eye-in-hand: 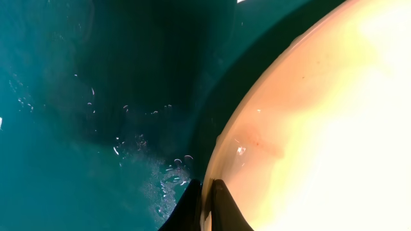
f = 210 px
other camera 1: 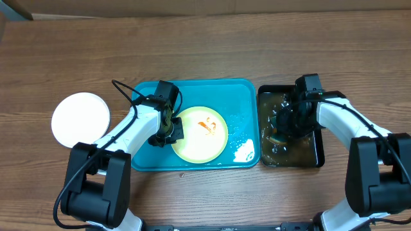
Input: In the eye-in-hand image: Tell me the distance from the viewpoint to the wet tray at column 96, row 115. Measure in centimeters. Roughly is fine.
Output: About 9 centimeters from the camera.
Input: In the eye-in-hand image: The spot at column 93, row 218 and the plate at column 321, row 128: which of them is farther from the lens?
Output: The spot at column 93, row 218 is more distant.
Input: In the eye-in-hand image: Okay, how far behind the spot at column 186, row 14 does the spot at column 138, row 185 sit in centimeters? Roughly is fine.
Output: The spot at column 138, row 185 is 3 centimeters farther back.
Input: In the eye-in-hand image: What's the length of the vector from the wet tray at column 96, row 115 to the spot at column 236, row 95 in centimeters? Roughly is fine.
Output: It's about 6 centimeters.
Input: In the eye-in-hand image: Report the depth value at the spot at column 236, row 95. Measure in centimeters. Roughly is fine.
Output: It's 9 centimeters away.
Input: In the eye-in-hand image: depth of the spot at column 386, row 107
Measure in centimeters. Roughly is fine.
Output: Estimated at 9 centimeters.
